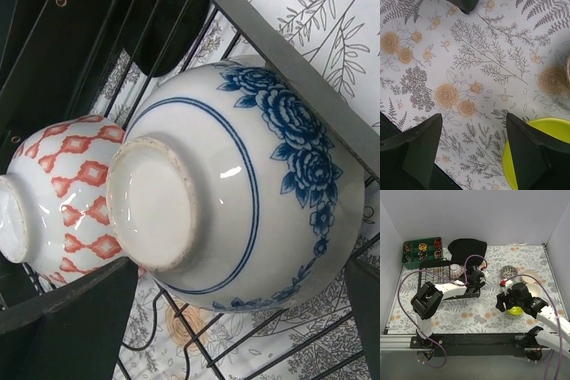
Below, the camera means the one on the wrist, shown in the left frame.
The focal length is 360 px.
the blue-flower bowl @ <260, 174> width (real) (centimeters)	10
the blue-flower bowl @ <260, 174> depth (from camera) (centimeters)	11
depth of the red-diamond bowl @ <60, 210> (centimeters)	19
